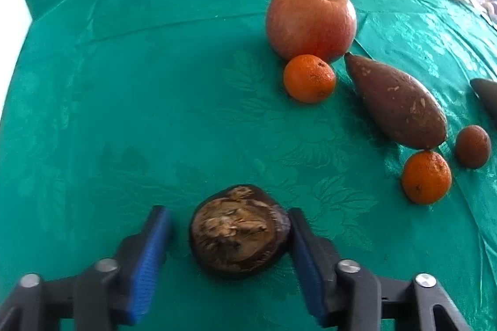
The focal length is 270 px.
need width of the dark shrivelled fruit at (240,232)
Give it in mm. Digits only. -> 40
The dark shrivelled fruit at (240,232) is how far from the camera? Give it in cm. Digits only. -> 9.5
